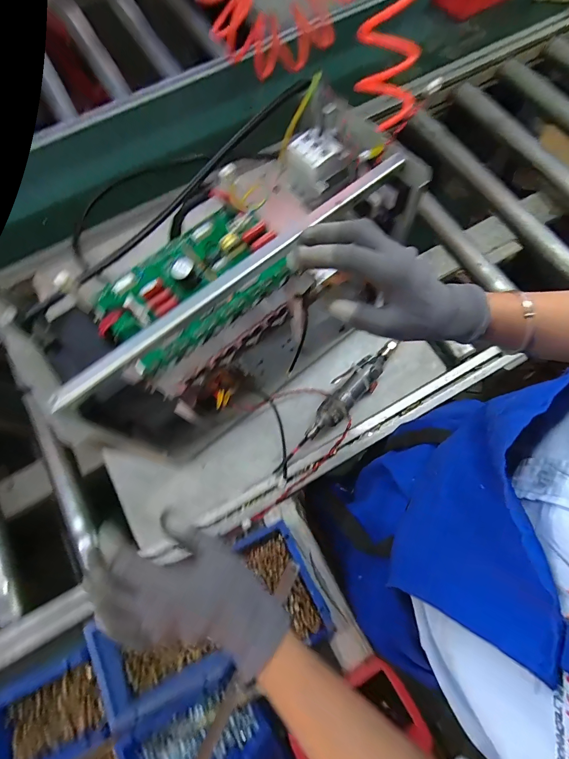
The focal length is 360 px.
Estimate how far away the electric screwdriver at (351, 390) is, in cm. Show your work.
Edge pixels: (397, 343), (307, 439)
Physical size parallel to the image plane ≈ 22.6 cm
Size in pixels = √((397 - 307)² + (439 - 343)²) = 132 px
Depth = focal length × physical size / size in pixels = 360 × 22.6 / 132 = 61.6 cm
